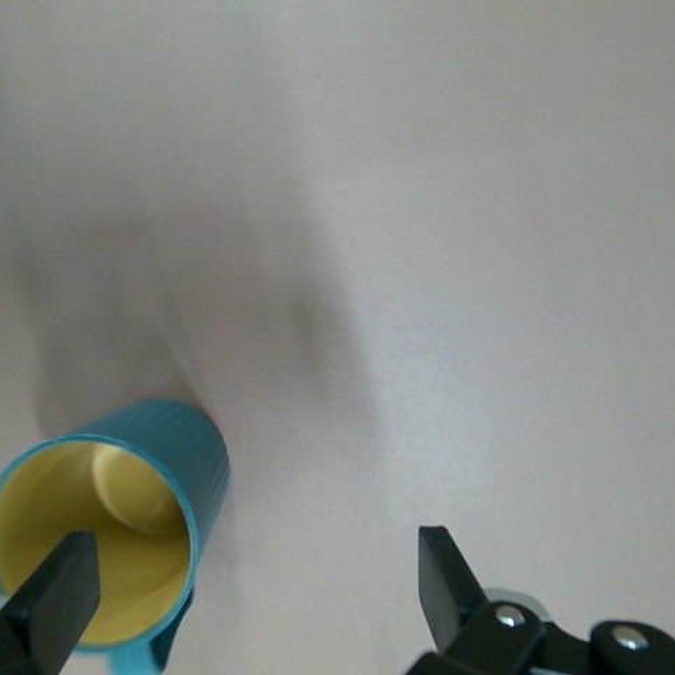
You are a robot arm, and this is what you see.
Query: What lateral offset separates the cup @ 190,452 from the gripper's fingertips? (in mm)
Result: 33 millimetres to the left.
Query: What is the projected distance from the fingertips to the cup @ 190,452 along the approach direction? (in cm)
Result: 7.0 centimetres.
